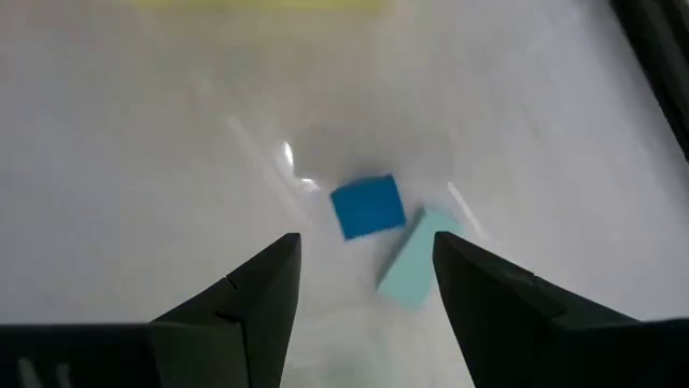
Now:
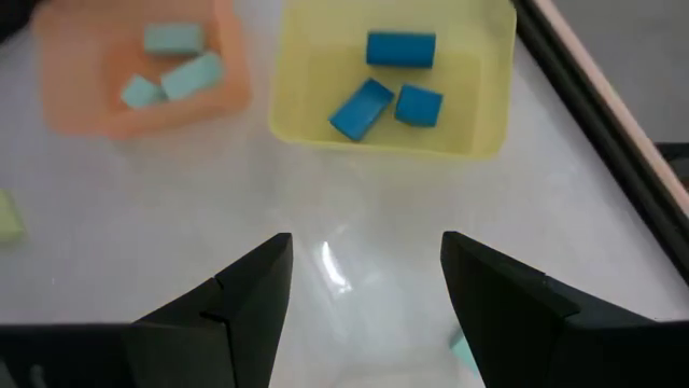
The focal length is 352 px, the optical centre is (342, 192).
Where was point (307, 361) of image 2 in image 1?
hidden
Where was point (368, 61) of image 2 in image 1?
out of view
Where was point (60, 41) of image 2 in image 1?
out of view
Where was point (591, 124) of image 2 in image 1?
out of view
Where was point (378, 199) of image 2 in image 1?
[255, 92]
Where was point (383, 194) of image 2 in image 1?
[262, 82]
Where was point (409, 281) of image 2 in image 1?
[314, 207]
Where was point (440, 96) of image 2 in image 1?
out of view
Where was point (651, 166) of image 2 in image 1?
out of view
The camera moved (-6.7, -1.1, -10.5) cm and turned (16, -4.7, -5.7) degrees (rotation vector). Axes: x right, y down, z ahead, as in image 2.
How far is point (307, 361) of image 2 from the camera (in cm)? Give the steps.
Match in image 1: hidden, so can't triangulate
Estimated depth ≈ 33.6 cm
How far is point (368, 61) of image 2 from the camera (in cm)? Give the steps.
Match in image 1: out of view, so can't triangulate
Estimated depth ≈ 32.6 cm
